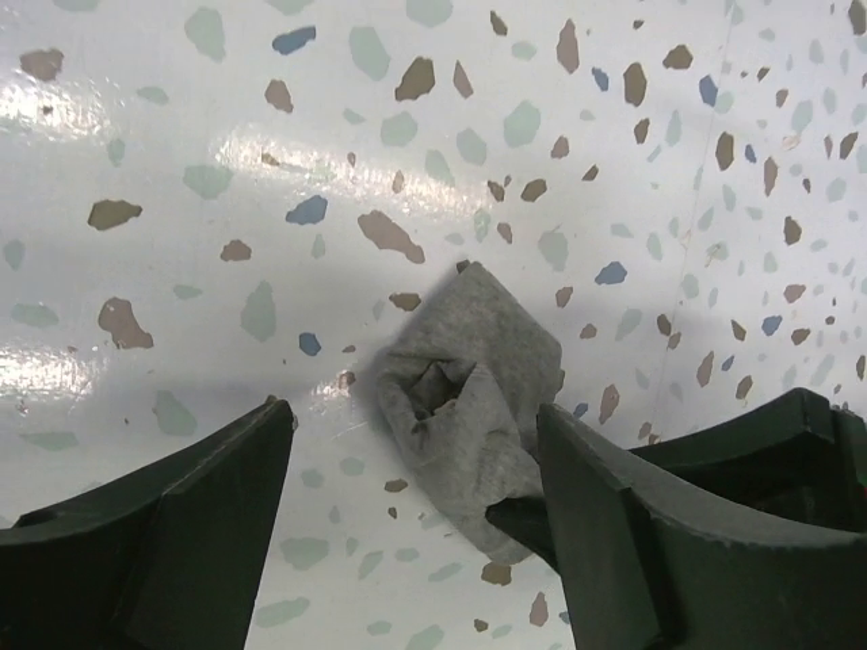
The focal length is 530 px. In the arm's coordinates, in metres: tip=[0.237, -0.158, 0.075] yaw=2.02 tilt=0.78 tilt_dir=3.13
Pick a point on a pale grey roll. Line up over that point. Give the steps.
Pale grey roll: pixel (465, 379)
Spot straight below the gripper: (350, 366)
Error right in the picture ≈ 0.041 m
Error up in the picture ≈ -0.005 m
Picture right, in the arm's axes = (cos(yaw), sin(yaw)) = (cos(2.02), sin(2.02)) = (-0.434, 0.901)
Picture up, in the arm's axes = (-sin(yaw), cos(yaw)) = (-0.901, -0.434)
Move = error right × picture right + error up × picture up = 0.041 × (-0.434, 0.901) + (-0.005) × (-0.901, -0.434) = (-0.013, 0.039) m
New position = tip + move = (0.237, -0.158) + (-0.013, 0.039) = (0.224, -0.119) m
Distance to move = √((-0.013)² + 0.039²) = 0.041 m
Lined up before the move (within 0.02 m)? 0.041 ≥ 0.02, so no
